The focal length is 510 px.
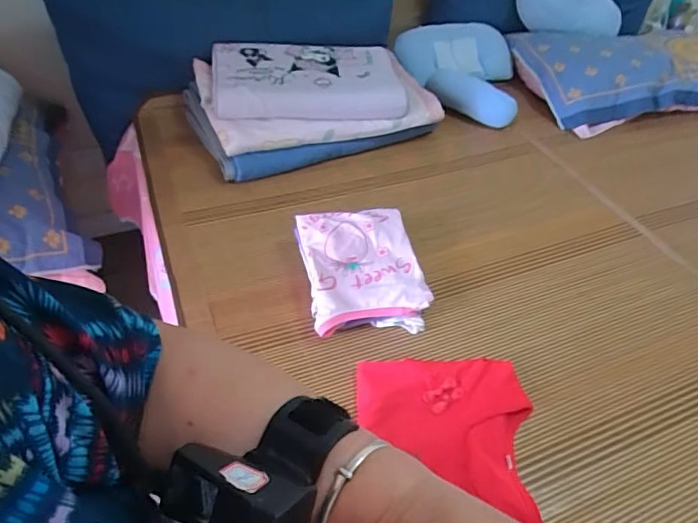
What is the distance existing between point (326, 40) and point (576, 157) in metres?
0.692

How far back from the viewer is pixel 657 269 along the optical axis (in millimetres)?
944

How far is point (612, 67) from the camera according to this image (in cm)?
133.2

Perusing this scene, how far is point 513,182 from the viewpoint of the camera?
112.0 cm

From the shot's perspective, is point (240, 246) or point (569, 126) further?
point (569, 126)

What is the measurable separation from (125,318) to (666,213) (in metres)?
1.116

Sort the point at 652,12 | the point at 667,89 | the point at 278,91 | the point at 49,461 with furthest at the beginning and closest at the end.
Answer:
1. the point at 652,12
2. the point at 667,89
3. the point at 278,91
4. the point at 49,461

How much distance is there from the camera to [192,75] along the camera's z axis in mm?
1222

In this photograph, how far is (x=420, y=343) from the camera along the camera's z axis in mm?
807

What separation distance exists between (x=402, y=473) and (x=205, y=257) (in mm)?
776

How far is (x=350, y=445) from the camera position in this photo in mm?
251

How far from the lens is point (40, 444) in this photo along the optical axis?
21.0 centimetres

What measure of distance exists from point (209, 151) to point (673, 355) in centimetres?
96.6

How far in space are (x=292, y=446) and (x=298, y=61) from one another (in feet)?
3.525

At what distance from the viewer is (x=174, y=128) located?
1208 mm

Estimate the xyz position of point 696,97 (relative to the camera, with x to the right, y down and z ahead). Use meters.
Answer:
(0.936, -0.443, 1.376)

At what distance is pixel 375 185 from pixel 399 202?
92 millimetres

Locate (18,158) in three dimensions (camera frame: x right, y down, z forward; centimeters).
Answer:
(-77.7, -24.1, 120.0)

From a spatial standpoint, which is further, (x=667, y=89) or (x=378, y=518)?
(x=667, y=89)

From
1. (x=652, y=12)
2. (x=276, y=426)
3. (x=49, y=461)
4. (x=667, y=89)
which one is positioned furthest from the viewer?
(x=652, y=12)

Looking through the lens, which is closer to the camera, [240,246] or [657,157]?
[240,246]

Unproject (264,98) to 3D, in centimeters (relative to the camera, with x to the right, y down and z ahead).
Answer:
(-17.8, -34.2, 107.1)

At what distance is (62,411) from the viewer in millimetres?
220
